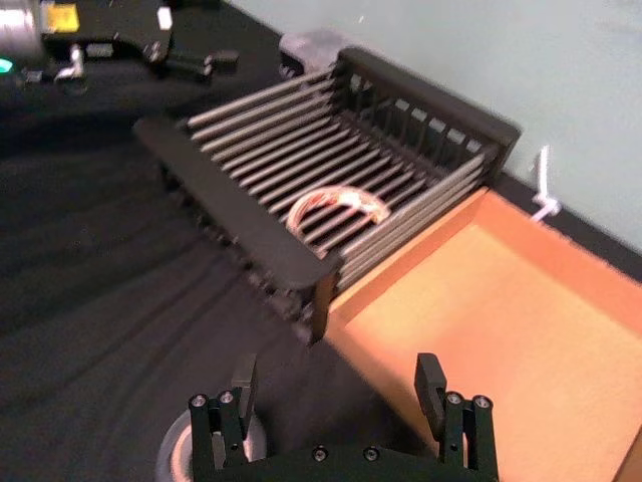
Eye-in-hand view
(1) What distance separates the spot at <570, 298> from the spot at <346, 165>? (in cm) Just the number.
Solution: 24.2
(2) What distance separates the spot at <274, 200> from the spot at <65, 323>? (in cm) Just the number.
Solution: 20.2
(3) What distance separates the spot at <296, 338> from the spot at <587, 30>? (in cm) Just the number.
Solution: 36.1
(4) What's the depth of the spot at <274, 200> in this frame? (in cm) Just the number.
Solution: 38.8
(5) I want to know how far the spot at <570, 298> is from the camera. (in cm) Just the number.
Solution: 33.5
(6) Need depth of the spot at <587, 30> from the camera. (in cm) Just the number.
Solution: 34.0
